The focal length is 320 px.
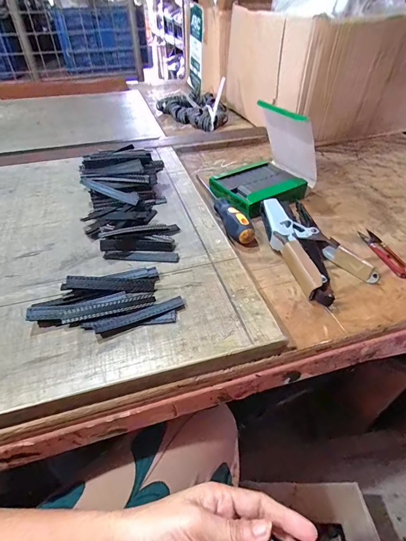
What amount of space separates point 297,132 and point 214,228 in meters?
0.208

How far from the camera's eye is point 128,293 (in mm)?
337

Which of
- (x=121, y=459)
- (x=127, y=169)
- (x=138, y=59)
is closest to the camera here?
(x=121, y=459)

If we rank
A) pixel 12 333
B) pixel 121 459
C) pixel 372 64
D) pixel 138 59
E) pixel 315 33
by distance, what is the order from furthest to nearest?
pixel 138 59 > pixel 372 64 > pixel 315 33 > pixel 121 459 > pixel 12 333

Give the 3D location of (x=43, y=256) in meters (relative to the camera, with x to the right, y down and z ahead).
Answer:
(-0.204, -0.018, 0.405)

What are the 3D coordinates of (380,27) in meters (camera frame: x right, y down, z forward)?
(0.321, -0.438, 0.571)

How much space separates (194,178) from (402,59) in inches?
19.05

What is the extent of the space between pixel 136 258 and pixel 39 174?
327 mm

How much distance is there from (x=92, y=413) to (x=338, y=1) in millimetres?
771

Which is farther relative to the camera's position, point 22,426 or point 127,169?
point 127,169

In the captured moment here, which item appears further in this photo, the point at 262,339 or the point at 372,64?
the point at 372,64

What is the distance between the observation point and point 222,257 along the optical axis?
39.5cm

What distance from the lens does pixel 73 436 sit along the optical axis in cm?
29.0

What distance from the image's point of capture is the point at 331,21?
21.50 inches

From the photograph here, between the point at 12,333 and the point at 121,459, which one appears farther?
the point at 121,459

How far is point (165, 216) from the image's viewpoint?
0.459 metres

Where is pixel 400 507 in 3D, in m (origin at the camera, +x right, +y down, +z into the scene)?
(0.540, 0.647, 0.858)

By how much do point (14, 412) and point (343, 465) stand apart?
0.923 metres

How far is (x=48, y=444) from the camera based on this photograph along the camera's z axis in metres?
0.287

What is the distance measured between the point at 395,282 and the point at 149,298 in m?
0.301

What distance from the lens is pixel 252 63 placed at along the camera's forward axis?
0.727 metres

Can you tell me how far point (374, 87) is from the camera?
659mm

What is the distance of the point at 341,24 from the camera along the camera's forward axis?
1.815ft
